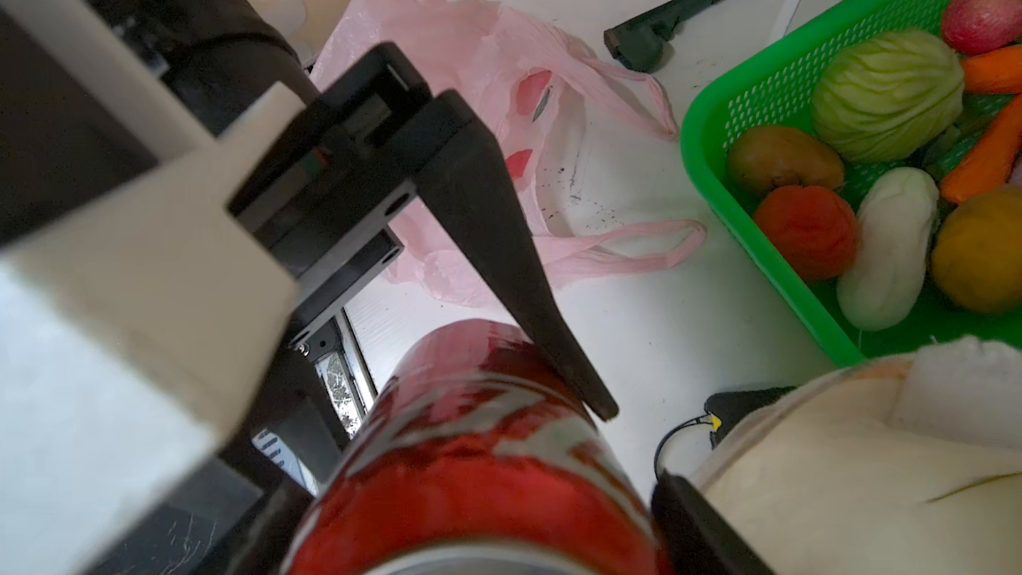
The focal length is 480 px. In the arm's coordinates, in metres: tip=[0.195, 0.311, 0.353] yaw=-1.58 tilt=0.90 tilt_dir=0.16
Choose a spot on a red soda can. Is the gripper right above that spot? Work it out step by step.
Red soda can: pixel (477, 551)
Where the gripper would land: (473, 505)
Error right in the image: about 0.009 m
Error up in the image: about -0.002 m
Image right, in the arm's axes = (cos(yaw), sin(yaw)) = (cos(-1.58), sin(-1.58)) = (-0.009, -1.000)
Image up, in the arm's axes = (-sin(yaw), cos(yaw)) = (1.000, -0.009)
Move = error right * image right + error up * image up = 0.009 * (-0.009, -1.000) + (-0.002) * (1.000, -0.009) = (-0.002, -0.009) m
New position = tip + move = (0.195, 0.311) + (-0.002, -0.009) = (0.193, 0.302) m
Length of the move = sqrt((-0.002)^2 + (-0.009)^2) = 0.009 m
Lined up (within 0.02 m)? 0.009 < 0.02, so yes
